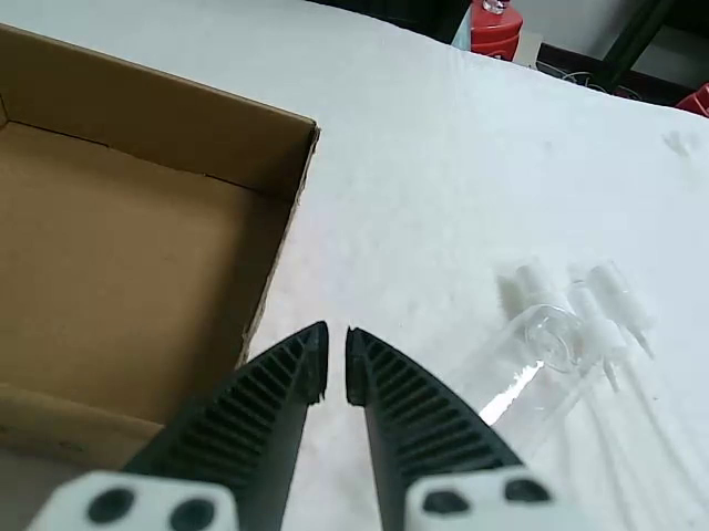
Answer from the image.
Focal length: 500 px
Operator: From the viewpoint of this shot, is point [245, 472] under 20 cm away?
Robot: yep
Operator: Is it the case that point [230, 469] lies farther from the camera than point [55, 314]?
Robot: nope
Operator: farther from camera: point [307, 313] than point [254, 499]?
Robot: yep
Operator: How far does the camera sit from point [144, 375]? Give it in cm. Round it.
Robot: 19 cm
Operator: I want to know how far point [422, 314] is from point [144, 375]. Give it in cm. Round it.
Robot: 13 cm
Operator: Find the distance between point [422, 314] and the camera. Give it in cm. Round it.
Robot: 24 cm
